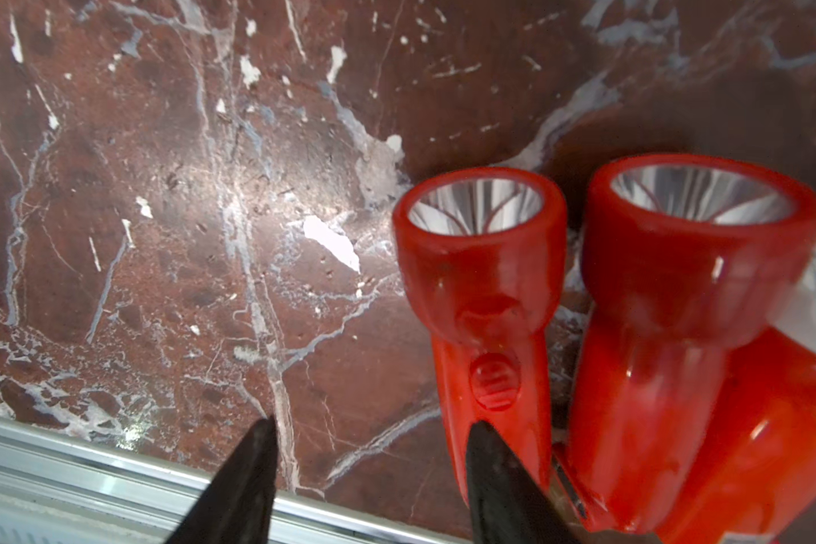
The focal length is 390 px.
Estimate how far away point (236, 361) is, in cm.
17.6
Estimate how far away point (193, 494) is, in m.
0.223
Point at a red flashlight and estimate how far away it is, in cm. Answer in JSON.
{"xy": [702, 229], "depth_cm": 8.3}
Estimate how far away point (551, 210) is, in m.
0.093
